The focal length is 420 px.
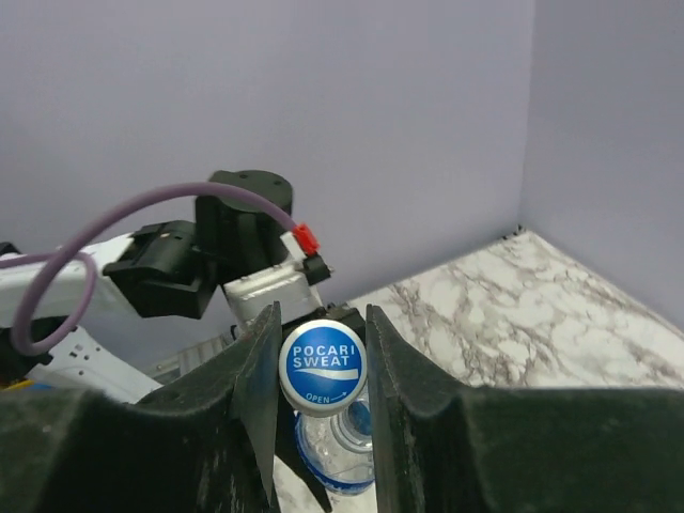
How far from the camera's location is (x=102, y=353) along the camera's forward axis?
0.51m

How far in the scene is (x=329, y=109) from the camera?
0.70 metres

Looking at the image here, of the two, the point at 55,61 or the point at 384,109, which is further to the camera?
the point at 384,109

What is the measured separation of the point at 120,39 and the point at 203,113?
137mm

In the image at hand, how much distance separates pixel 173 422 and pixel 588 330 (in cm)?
83.5

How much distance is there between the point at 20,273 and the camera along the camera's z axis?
381 millimetres

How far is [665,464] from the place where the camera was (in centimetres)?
3.0

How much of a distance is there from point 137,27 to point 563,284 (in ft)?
2.77

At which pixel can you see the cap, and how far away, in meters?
(323, 363), 0.134 meters

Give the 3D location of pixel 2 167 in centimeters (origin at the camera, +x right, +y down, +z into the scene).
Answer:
(-47.4, -12.8, 57.2)

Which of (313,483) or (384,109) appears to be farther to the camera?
(384,109)

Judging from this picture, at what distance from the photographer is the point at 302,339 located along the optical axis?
13.5 cm

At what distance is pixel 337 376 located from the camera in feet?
0.43

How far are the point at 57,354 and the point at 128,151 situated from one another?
0.31 metres

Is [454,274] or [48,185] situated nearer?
[48,185]

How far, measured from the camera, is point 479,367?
721 mm

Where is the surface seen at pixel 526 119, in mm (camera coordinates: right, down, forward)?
(378, -293, 868)

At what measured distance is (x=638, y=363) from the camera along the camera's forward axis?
0.67m
